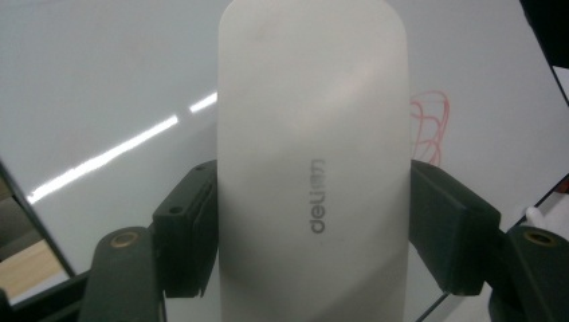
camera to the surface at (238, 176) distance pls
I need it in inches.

roughly 3.5 in

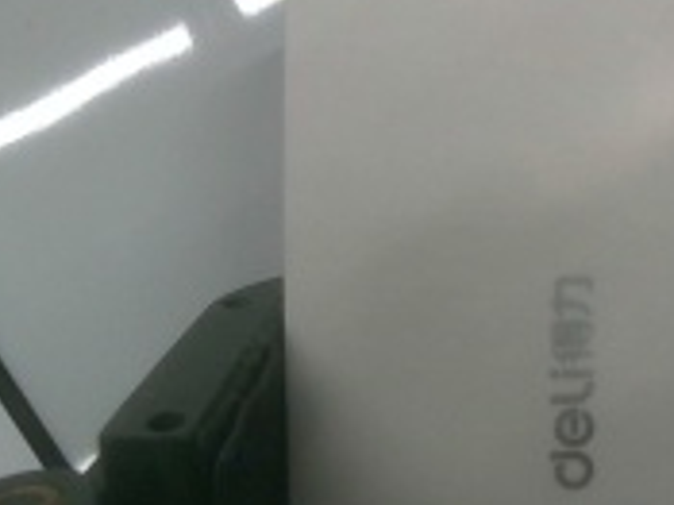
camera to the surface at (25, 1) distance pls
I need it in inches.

roughly 5.4 in

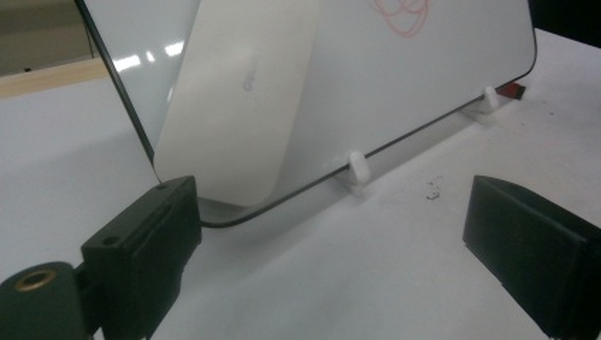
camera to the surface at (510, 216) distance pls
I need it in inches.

roughly 3.0 in

